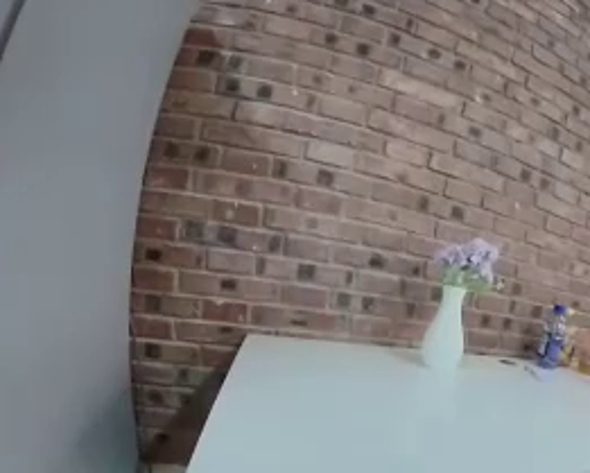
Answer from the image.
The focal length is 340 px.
State how much farther from the camera the vase at (444, 329) is than the white table at (396, 426). Measure in centimetres. Roughly is fine.
Approx. 28 cm.
State how much farther from the camera the brick wall at (396, 82) is than point (487, 403). Measure in centimetres. Roughly is fine.
Approx. 39 cm.
Determine the distance from the white table at (396, 426) to the brick wall at (396, 82). Measure in centimetres. Roughly is fine.
Approx. 86 cm.
What's the distance to point (419, 114) from the camera position, in centimetres? Roughly is fine.
Approx. 92 cm.
Checking: how far is point (389, 107) from my camera right now, in centimetres? Roughly is fine.
Approx. 92 cm.
How far back from the lens is point (455, 132), in centimetres? Roughly is fine.
Approx. 91 cm.
